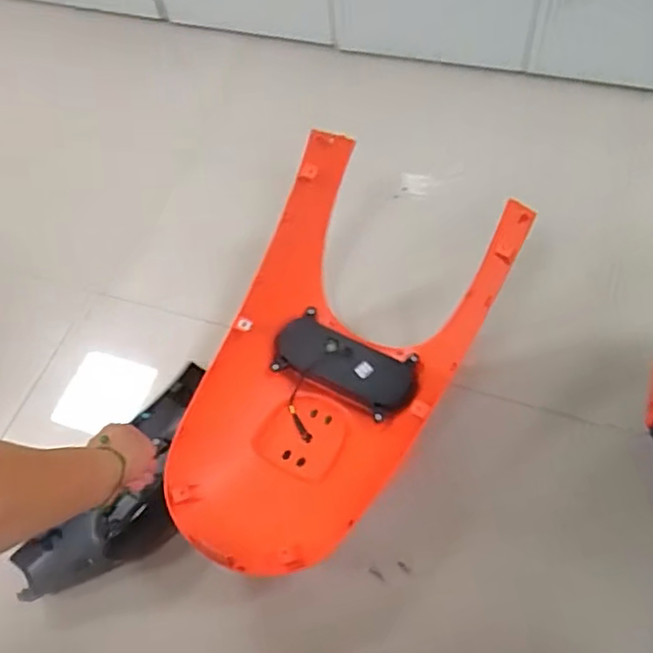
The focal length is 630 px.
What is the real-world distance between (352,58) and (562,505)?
1.071 metres

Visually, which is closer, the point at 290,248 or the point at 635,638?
the point at 635,638

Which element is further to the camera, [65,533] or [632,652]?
[65,533]

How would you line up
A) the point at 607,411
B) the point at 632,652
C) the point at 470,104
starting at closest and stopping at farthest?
the point at 632,652 → the point at 607,411 → the point at 470,104

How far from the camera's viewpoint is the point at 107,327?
1.090 m

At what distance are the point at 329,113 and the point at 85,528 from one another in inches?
43.87

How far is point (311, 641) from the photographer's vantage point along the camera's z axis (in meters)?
0.783

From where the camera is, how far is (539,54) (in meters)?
1.277

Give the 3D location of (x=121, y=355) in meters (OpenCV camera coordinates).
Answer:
(-0.354, 0.051, 1.106)

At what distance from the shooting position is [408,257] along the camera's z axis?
1.057 metres

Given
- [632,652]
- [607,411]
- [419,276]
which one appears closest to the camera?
[632,652]

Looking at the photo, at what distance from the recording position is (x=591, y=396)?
0.896 metres

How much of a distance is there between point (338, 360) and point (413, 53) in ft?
2.784

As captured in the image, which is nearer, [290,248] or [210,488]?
[210,488]

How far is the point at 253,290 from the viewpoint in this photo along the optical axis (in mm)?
903

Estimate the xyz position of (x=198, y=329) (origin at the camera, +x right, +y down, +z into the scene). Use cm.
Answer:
(-21.3, 0.6, 106.3)

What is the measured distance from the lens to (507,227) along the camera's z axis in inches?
31.40

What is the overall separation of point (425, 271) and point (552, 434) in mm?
321

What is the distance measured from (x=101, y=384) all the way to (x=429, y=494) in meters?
0.620

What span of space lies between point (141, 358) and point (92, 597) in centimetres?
40.5

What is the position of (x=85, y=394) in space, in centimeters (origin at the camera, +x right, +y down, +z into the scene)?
(-42.4, 11.9, 112.2)

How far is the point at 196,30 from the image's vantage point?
4.855 ft

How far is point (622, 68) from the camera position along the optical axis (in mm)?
1263
